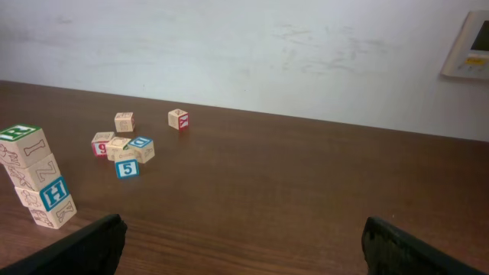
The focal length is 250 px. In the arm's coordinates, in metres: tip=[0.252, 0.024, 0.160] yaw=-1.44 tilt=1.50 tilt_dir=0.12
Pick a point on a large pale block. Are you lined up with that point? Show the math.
Large pale block: at (24, 147)
Where the gripper would land, going straight down: below the picture
Gap right in the picture ~ -0.204 m
Gap up in the picture ~ 0.132 m
Picture right, in the arm's axes = (cos(yaw), sin(yaw)) = (cos(-1.44), sin(-1.44)) = (0.130, -0.991)
Picture up, in the arm's axes = (-sin(yaw), cos(yaw)) = (0.991, 0.130)
Move = gap right * picture right + gap up * picture up = -0.204 * (0.130, -0.991) + 0.132 * (0.991, 0.130) = (0.104, 0.219) m
Goal = tip + move = (0.252, 0.024) + (0.104, 0.219) = (0.356, 0.243) m
Length of the move = sqrt(0.104**2 + 0.219**2) = 0.242 m
Lined up (within 0.02 m)? 0.242 >= 0.02, so no
